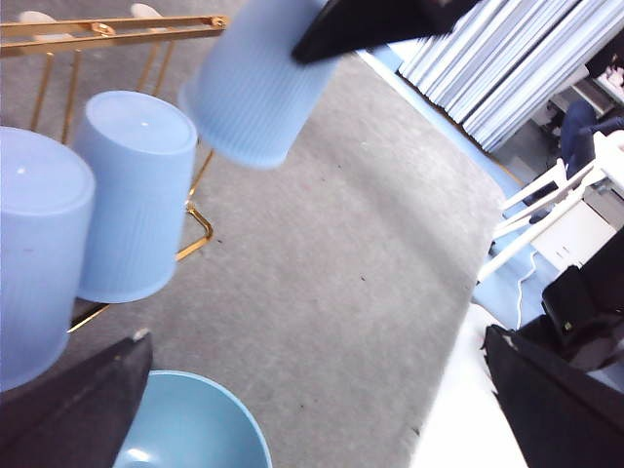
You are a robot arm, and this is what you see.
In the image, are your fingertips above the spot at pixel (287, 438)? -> Yes
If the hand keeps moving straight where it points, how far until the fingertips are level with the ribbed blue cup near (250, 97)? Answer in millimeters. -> 102 millimeters
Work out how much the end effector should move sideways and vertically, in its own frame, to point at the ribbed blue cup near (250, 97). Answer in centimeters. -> Left 3.2 centimeters and up 5.9 centimeters
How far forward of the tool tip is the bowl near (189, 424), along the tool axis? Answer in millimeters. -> 110 millimeters
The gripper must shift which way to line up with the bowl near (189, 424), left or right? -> Left
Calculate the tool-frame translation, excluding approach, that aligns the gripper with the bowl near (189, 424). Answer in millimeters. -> Left 80 millimeters and down 134 millimeters
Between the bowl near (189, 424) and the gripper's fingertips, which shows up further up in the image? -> The gripper's fingertips
